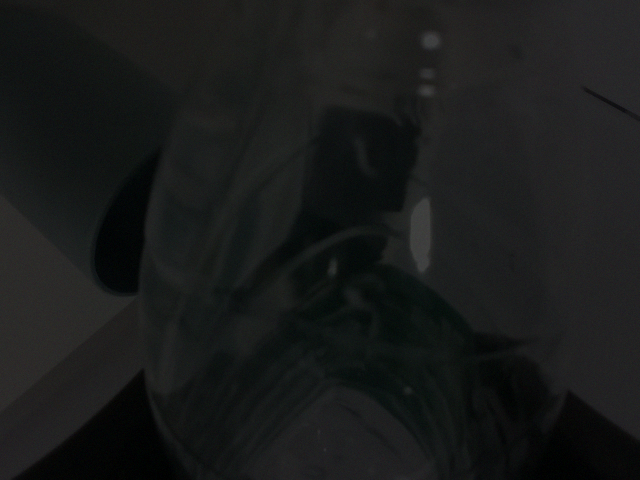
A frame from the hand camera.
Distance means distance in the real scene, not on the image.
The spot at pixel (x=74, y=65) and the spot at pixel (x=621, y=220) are 37.4 centimetres apart.
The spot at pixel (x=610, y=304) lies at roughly 43.6 centimetres from the camera.
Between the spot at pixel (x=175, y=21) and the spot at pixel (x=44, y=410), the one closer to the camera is the spot at pixel (x=175, y=21).
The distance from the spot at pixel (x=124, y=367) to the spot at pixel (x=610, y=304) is 37.0 centimetres.
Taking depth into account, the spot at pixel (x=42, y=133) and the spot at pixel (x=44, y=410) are 28.6 centimetres apart.
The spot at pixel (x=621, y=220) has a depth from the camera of 43.6 centimetres.
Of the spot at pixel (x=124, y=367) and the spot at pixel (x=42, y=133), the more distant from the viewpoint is the spot at pixel (x=124, y=367).
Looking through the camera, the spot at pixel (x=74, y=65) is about 21.8 centimetres away.
